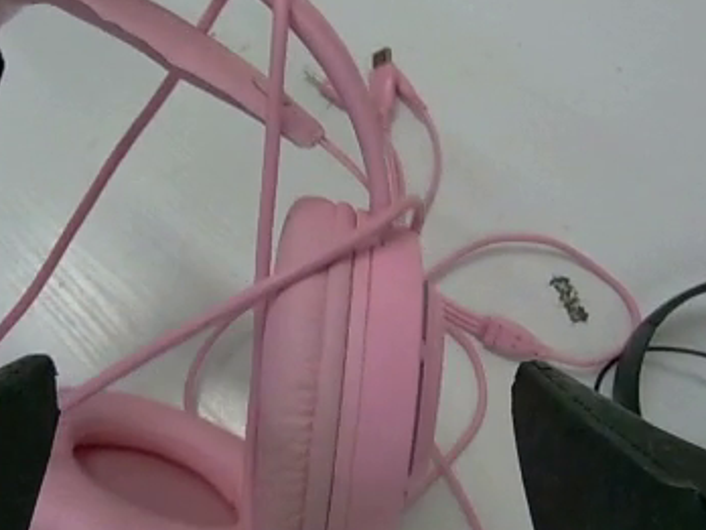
Prompt: point (51, 96) or point (658, 447) nearer to camera
Answer in JSON.
Response: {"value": "point (658, 447)"}

Prompt: How far away does point (360, 15) sit from the point where this was shot? Report lengths in cm. Answer in JSON.
Response: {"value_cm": 49.3}

Prompt: Guess how far point (149, 336) is from the lens. Report lengths in cm. Answer in JSON.
Response: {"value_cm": 40.6}

Prompt: distance point (613, 39) and point (149, 336)
Report lengths in cm. Answer in JSON.
Response: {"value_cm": 33.4}

Prompt: How far do you reckon point (51, 96) is from point (360, 15)? Report lengths in cm. Answer in JSON.
Response: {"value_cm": 19.2}

Prompt: Give me the depth of point (567, 61). Report lengths in cm. Answer in JSON.
Response: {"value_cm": 49.3}

Prompt: What distance separates point (613, 39) from the camera? Report lengths in cm. Answer in JSON.
Response: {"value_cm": 50.2}

Prompt: Please report the distance between the lens and point (479, 57). Report lengths in cm. Answer in JSON.
Response: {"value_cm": 48.9}

